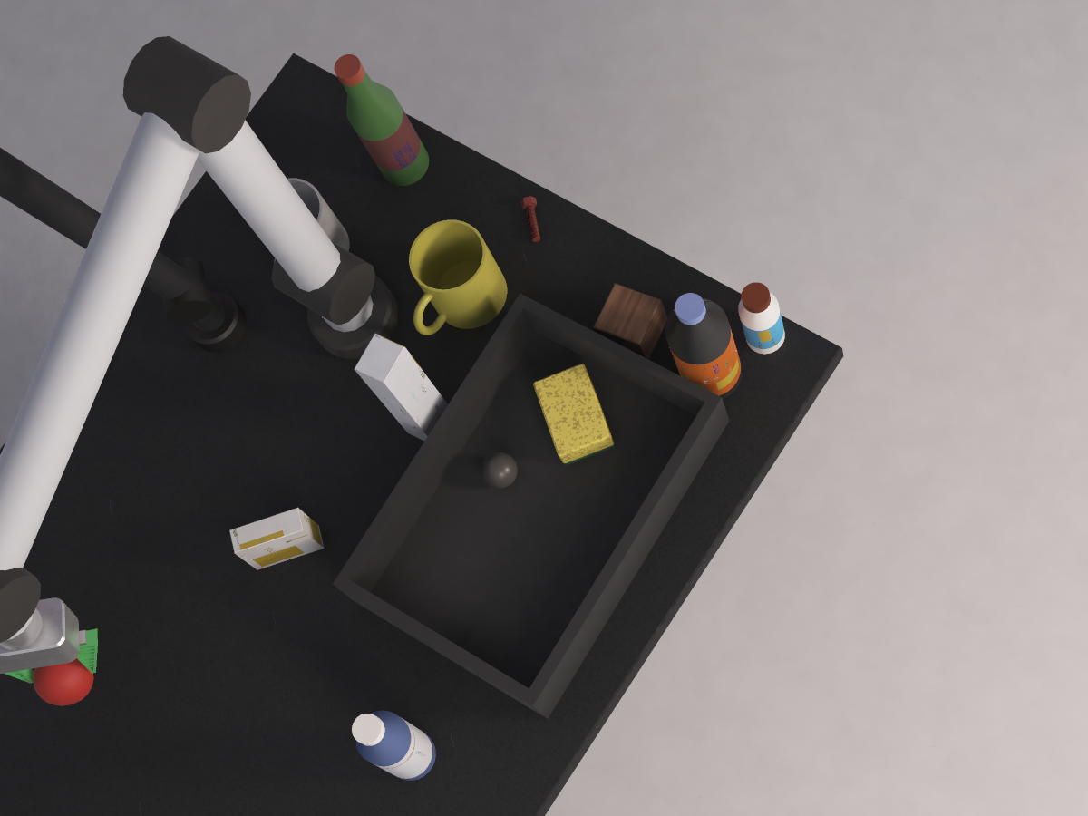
**Question:** What is the depth value of the box at 276,539?
[A] 6.37 m [B] 2.00 m [C] 11.37 m [D] 3.56 m
**Answer:** [B]

**Question:** does the bottle at 704,344 sit further than 1.1 m away from the lens
[A] No [B] Yes
**Answer:** [B]

**Question:** Taking 3 m as the threshold, is the bolt at 529,208 beyond it from the camera?
[A] No [B] Yes
**Answer:** [A]

**Question:** Which of these two is further from the camera: the block at 632,320, the spot at pixel 27,254?
[A] the spot at pixel 27,254 [B] the block at 632,320
**Answer:** [A]

**Question:** How far from the camera would you say the spot at pixel 1052,767 is?
[A] 5.17 m [B] 2.51 m
**Answer:** [B]

**Question:** Based on this photo, what's the distance between the box at 276,539 and the bottle at 704,344?
[A] 0.51 m [B] 0.26 m
**Answer:** [A]

**Question:** For this image, determine the depth of the spot at pixel 628,709.
[A] 2.65 m [B] 3.88 m
**Answer:** [A]

